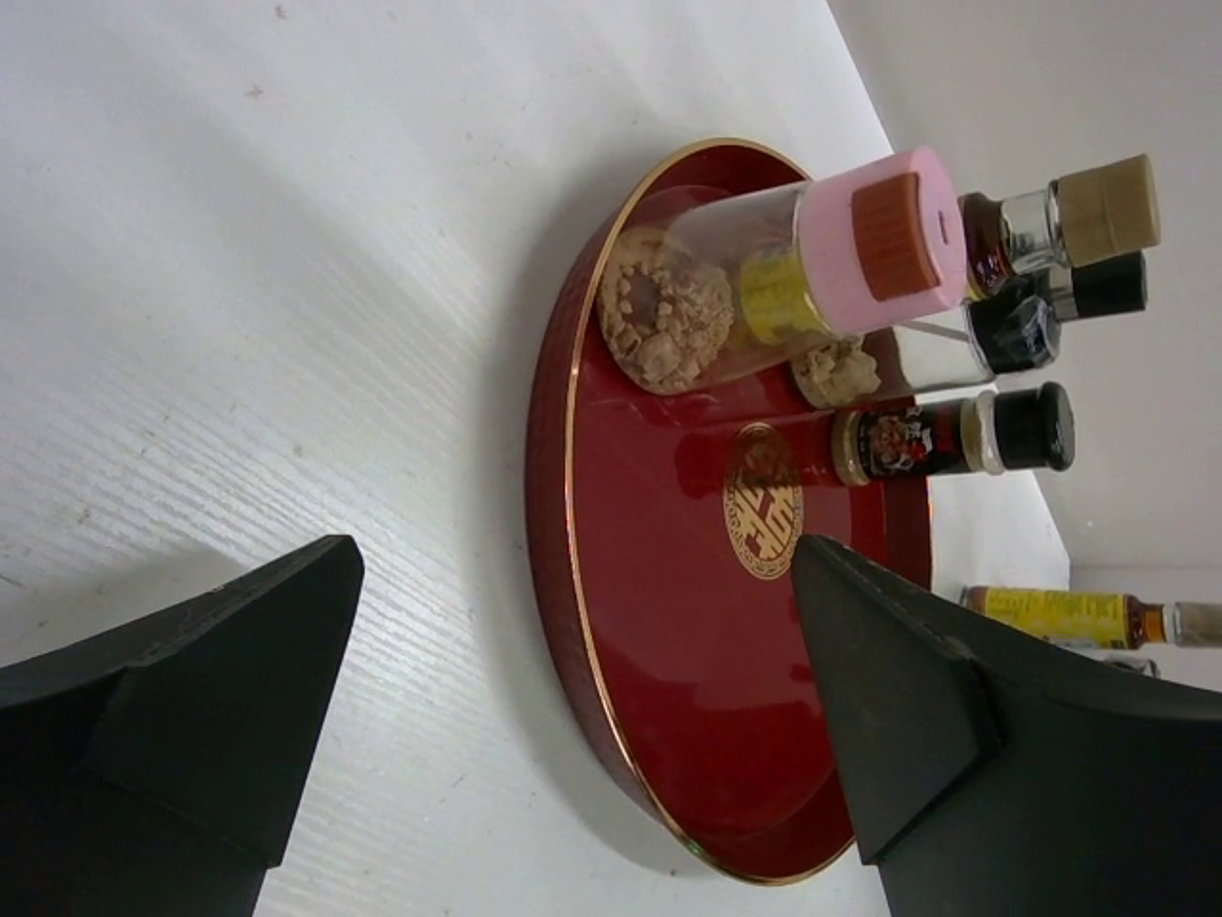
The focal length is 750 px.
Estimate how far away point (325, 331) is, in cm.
18.6
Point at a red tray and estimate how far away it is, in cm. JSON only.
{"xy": [659, 558], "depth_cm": 27.3}
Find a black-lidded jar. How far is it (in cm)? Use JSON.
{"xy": [1012, 430], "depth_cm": 33.0}
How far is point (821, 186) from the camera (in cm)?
21.4
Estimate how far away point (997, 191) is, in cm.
55.0
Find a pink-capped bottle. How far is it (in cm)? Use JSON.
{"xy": [718, 291], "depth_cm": 23.1}
